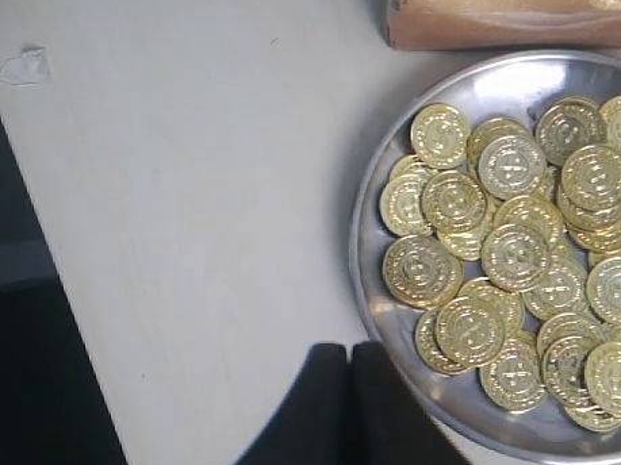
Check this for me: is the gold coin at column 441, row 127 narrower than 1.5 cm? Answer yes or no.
no

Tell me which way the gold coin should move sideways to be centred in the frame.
left

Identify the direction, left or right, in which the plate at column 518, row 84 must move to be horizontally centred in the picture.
left

